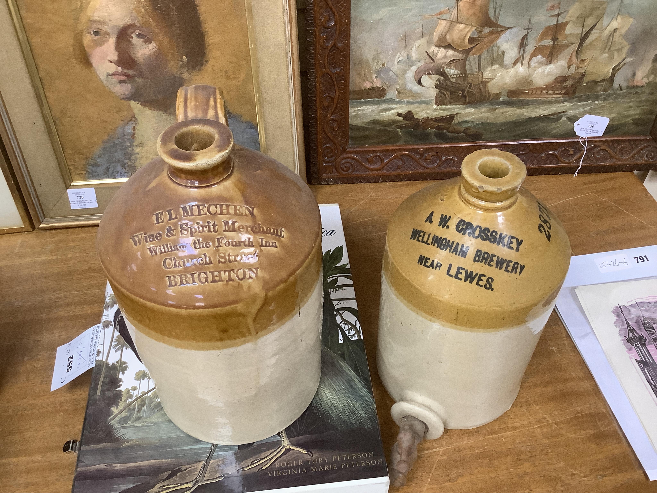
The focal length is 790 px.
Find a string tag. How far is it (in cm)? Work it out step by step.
Position in the image: (589, 131)
Edge pixels: (574, 175), (596, 115)
Size in pixels = sqrt((596 - 574)^2 + (175 - 115)^2) = 64 px
True size ≈ 8.6 cm
Depth = focal length * true size / size in pixels = 790 * 8.6 / 64 = 106.2 cm
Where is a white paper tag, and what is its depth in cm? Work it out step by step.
Position in the image: (75, 357)
Edge pixels: (50, 390), (100, 325)
Size in pixels = sqrt((100 - 50)^2 + (390 - 325)^2) = 82 px
True size ≈ 9.3 cm
Depth = focal length * true size / size in pixels = 790 * 9.3 / 82 = 89.6 cm
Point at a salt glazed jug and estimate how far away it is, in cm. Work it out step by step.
Position in the image: (217, 277)
Edge pixels: (183, 88), (249, 440)
Size in pixels = sqrt((249 - 183)^2 + (440 - 88)^2) = 358 px
True size ≈ 30.4 cm
Depth = focal length * true size / size in pixels = 790 * 30.4 / 358 = 67.1 cm
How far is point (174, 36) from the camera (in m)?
0.92
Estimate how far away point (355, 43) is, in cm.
97.8
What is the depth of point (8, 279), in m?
1.01
